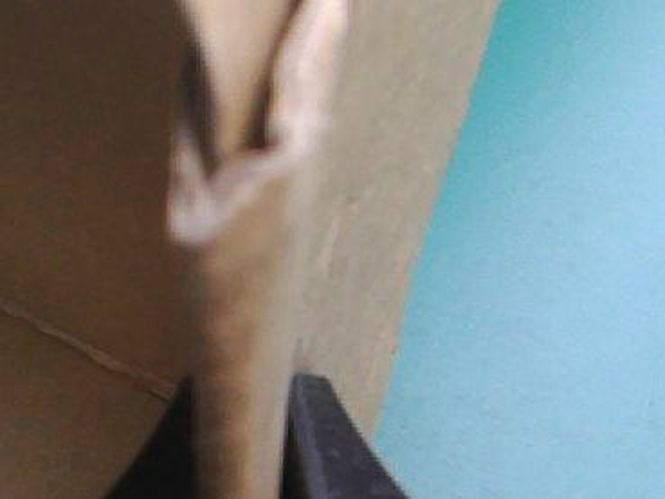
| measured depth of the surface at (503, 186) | 31 centimeters |
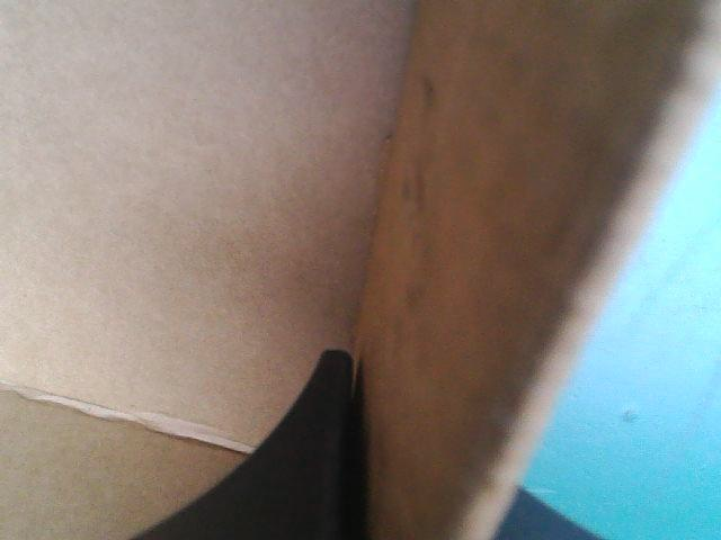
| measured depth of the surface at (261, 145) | 16 centimeters |
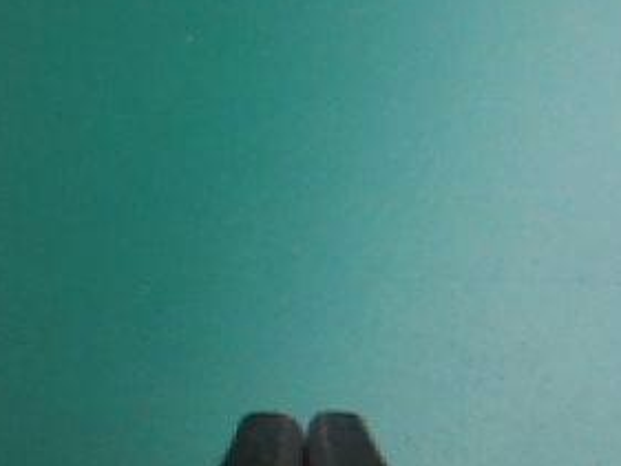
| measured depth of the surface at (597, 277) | 38 centimeters |
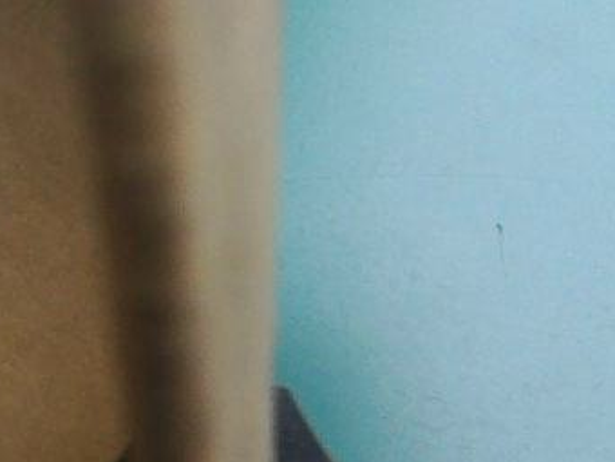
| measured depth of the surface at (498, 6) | 36 centimeters |
